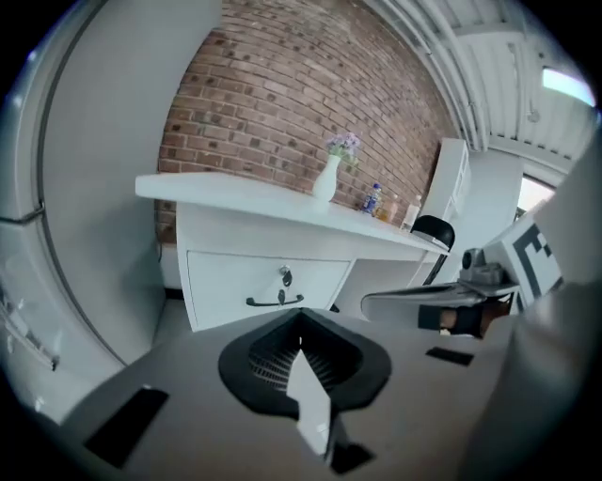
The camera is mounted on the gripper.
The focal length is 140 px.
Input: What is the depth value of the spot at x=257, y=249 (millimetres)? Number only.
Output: 200
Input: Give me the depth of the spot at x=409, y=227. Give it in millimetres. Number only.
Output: 727
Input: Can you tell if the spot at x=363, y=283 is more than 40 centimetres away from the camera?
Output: Yes.
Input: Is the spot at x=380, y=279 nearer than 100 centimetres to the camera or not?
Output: Yes.
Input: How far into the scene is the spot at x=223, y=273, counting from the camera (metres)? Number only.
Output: 0.20
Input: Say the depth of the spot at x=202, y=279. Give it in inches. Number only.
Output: 7
